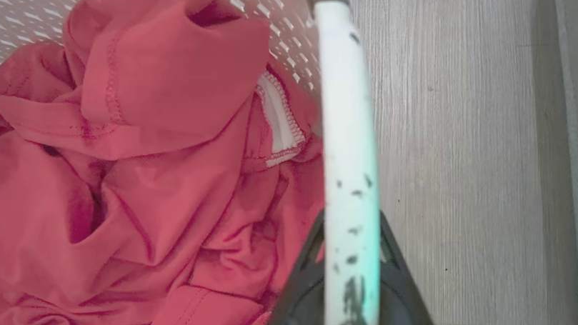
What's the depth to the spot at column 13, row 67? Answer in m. around 0.208 m
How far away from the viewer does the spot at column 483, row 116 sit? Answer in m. around 0.371 m
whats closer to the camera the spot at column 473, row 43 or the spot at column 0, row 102 the spot at column 0, row 102
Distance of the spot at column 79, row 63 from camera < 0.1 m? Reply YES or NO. NO
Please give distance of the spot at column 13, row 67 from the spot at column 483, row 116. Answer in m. around 0.401 m
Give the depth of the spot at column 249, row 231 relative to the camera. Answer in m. around 0.191 m
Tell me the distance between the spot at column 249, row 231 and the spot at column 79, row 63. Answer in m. around 0.113 m
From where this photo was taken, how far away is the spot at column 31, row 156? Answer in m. around 0.199 m
